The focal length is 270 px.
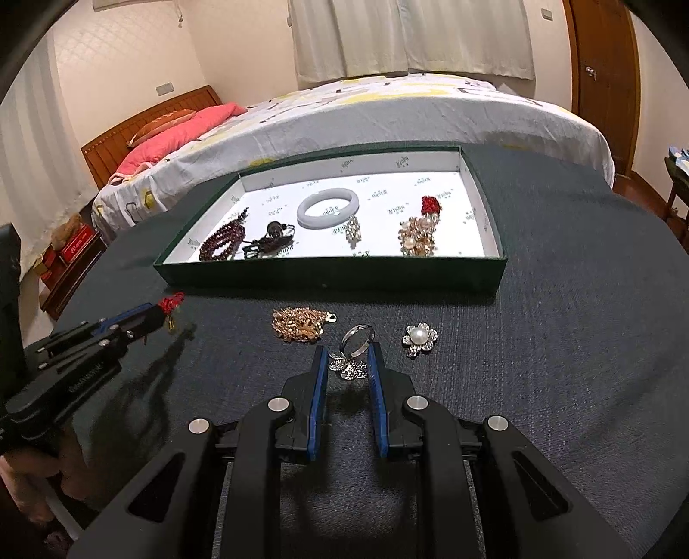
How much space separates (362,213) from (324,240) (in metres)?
0.052

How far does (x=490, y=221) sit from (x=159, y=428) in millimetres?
300

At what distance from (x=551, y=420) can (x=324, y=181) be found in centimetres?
35.7

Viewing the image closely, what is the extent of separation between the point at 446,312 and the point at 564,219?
189mm

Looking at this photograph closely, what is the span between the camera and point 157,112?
45.97 inches

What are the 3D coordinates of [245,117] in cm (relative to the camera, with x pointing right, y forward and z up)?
(-51.0, 103.3, 85.0)

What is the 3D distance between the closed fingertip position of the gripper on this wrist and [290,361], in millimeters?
56

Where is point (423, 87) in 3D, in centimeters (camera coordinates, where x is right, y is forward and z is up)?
(22.6, 59.5, 60.3)

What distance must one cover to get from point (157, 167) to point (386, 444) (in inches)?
44.22

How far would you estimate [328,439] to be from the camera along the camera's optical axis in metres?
0.127

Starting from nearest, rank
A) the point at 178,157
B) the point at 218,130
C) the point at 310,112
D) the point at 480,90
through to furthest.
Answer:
the point at 310,112, the point at 480,90, the point at 178,157, the point at 218,130

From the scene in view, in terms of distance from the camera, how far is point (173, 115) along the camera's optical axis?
1038mm

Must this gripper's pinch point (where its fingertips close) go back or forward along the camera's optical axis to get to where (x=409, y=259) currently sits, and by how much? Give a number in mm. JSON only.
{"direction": "forward", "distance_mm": 27}

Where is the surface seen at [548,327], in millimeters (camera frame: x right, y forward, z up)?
(134, 138, -26)

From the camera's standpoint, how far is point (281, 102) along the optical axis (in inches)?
41.84

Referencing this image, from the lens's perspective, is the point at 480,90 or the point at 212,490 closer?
the point at 212,490

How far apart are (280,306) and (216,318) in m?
0.062

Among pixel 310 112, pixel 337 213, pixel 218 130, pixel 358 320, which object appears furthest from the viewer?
pixel 218 130

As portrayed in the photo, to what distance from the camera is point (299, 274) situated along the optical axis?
18.8 cm

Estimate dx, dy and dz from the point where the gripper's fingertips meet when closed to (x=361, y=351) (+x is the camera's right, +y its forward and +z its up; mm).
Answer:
(6, 3, 4)

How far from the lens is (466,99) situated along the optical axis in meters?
0.376

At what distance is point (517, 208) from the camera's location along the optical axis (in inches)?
8.99

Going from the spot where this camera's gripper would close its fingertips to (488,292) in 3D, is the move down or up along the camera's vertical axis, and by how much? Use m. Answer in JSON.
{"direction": "up", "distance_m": 0.034}

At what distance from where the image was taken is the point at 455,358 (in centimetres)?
14.4

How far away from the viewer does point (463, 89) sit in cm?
53.8

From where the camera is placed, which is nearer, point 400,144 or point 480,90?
point 400,144

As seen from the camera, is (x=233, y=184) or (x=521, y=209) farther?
(x=233, y=184)
